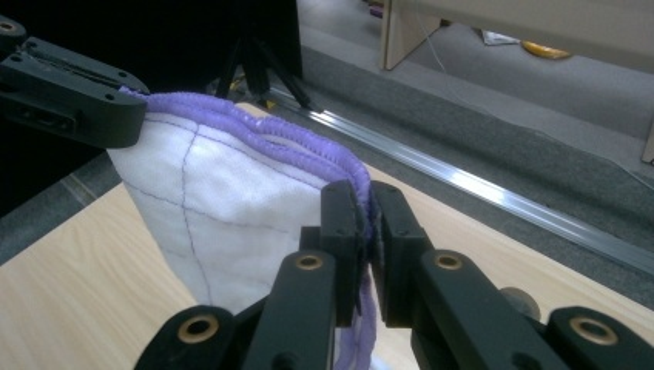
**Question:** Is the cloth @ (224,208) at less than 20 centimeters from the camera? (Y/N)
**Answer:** Y

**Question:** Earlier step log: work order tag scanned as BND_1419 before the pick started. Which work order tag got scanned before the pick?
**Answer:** The scanned work order tag was BND_1419.

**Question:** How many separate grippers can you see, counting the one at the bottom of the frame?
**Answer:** Two grippers

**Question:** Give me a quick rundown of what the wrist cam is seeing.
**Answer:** Black gripper jaws in the foreground are pinching the edge of a white cloth with purple trim, and another black gripper holds it at the upper left. The cloth hangs over a light wood tabletop. Behind that there's grey carpet, a shiny metal strip and some pale furniture.

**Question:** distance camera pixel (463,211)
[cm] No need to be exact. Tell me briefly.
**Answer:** From the lens, pixel (463,211) is about 121 centimeters away.

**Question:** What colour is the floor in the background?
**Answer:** The floor is grey.

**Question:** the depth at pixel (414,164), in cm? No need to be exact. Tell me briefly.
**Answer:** The camera is separated from pixel (414,164) by 133 centimeters.

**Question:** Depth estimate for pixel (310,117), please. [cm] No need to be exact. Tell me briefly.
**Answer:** From where the picture was taken, pixel (310,117) is about 156 centimeters away.

